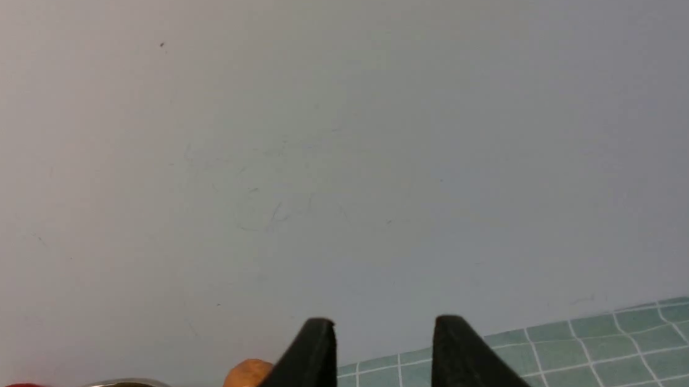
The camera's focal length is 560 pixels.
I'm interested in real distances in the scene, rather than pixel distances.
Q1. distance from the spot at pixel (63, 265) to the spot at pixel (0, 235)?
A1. 2.6 in.

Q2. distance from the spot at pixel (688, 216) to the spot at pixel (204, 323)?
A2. 19.8 in.

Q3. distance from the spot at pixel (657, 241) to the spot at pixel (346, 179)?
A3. 12.3 in.

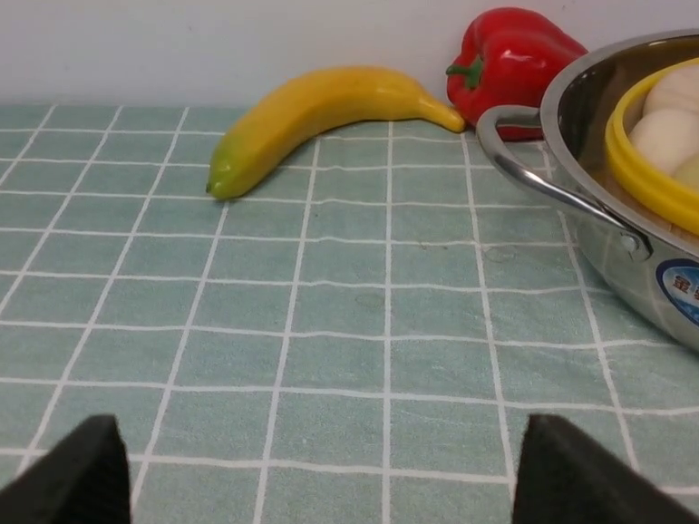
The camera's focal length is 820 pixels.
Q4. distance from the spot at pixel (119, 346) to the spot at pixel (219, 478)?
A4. 3.6 in.

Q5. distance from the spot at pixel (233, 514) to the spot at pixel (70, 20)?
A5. 14.8 in.

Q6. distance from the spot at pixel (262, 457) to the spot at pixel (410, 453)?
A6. 2.2 in.

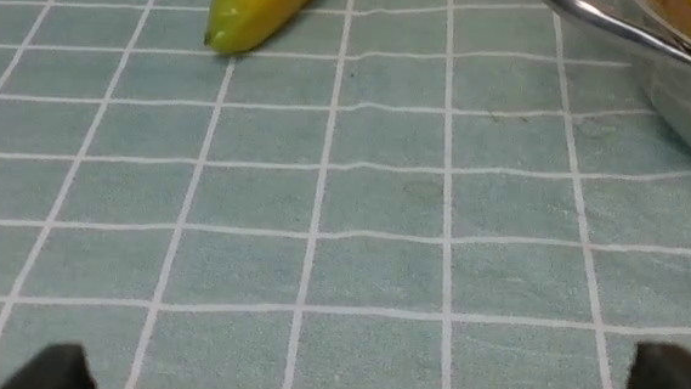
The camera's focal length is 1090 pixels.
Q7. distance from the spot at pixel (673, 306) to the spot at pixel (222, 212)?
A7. 6.0 in.

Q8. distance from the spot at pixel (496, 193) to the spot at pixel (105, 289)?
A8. 5.5 in.

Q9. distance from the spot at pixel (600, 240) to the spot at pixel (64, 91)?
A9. 8.7 in.

